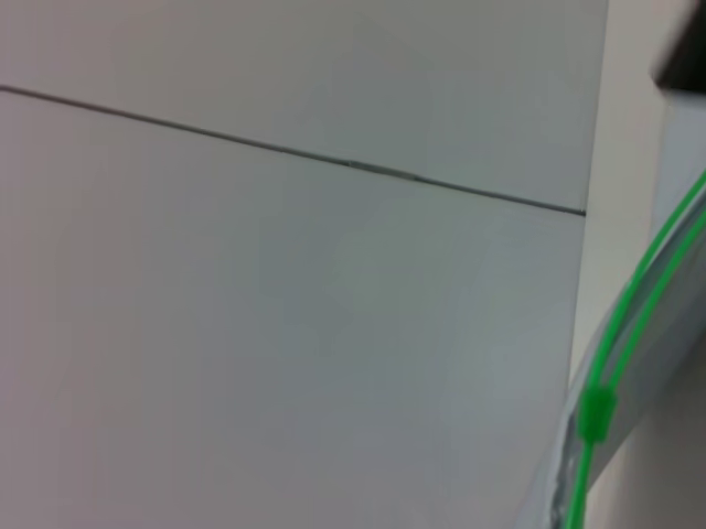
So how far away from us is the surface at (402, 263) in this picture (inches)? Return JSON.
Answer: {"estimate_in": 16.5}
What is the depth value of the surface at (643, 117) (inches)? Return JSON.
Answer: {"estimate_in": 16.0}
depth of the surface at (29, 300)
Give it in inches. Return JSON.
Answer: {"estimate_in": 14.8}
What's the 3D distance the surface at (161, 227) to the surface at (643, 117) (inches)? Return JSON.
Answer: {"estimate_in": 11.6}
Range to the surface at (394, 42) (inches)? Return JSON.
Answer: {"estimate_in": 16.7}
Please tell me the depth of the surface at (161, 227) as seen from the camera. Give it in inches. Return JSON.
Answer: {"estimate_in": 15.5}
